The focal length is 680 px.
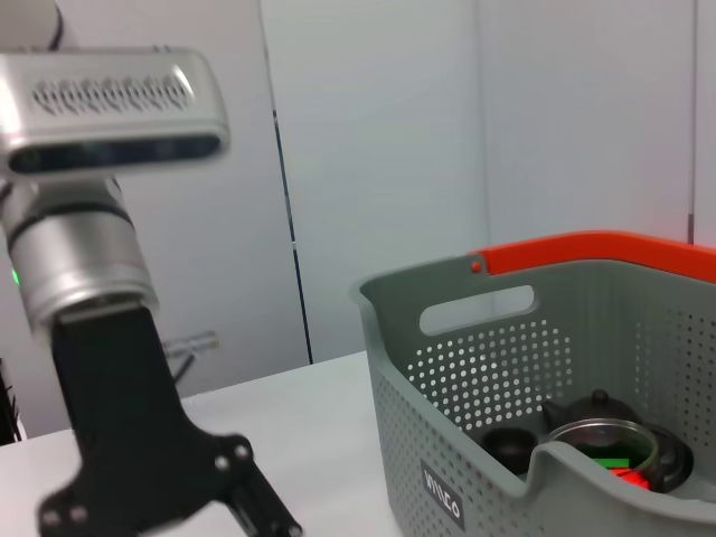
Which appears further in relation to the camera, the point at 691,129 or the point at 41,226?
the point at 691,129

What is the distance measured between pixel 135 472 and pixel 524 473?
1.251 ft

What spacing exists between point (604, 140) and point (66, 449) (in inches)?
25.47

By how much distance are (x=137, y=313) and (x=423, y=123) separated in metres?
0.657

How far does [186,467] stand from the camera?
315 mm

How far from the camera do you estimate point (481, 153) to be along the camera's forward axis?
0.937m

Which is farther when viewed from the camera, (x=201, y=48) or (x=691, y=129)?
(x=201, y=48)

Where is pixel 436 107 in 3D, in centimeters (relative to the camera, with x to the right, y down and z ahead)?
(9.7, -22.2, 90.9)

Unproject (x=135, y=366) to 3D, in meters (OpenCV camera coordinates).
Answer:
(-0.106, 0.043, 0.317)

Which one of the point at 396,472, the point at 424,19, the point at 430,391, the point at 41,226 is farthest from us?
the point at 424,19

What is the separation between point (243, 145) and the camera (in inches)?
35.03

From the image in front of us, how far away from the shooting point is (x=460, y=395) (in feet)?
1.957

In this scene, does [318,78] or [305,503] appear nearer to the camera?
[305,503]

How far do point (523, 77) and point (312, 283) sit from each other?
1.296 ft

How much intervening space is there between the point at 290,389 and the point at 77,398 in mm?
513

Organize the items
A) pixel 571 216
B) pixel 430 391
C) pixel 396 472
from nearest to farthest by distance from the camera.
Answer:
pixel 396 472
pixel 430 391
pixel 571 216

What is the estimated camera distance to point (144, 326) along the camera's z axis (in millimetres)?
324

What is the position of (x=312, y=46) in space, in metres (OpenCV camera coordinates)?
(-0.066, -0.288, 0.864)

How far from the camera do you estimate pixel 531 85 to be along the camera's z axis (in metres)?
0.771

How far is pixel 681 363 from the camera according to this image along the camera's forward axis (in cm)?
55.1

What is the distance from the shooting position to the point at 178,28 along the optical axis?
82.6 cm

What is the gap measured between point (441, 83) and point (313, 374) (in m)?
0.416

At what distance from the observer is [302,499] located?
1.953 feet
